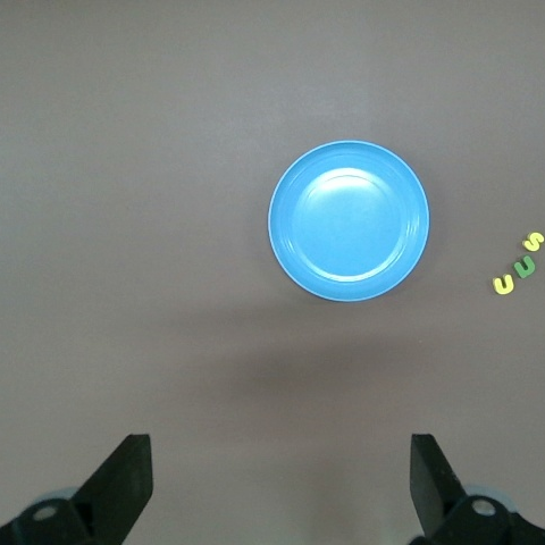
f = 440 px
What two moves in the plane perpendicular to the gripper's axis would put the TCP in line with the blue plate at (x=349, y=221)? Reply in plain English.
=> To center the blue plate at (x=349, y=221) on the tool axis, the gripper moves 6 centimetres to the right and 10 centimetres up.
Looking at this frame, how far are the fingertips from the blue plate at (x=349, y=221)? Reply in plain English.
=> Right now, the blue plate at (x=349, y=221) is 42 centimetres from the gripper tips.
